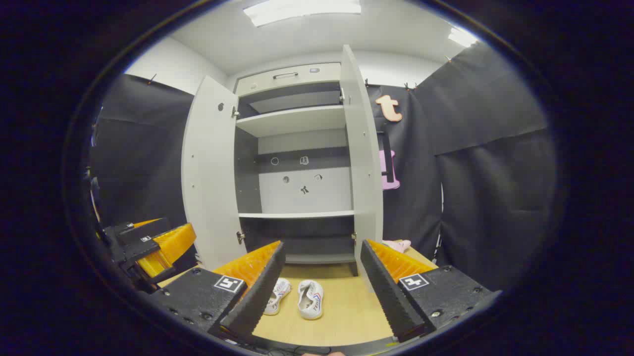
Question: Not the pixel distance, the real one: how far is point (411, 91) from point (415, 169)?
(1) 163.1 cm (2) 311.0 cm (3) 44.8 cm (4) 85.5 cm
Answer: 4

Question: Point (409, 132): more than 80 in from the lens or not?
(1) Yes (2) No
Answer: 2

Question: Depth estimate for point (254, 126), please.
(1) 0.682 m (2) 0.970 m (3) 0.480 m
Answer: 1

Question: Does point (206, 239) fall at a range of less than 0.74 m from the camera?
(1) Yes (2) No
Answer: 1

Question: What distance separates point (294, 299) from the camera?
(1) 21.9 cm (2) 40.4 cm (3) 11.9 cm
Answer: 2

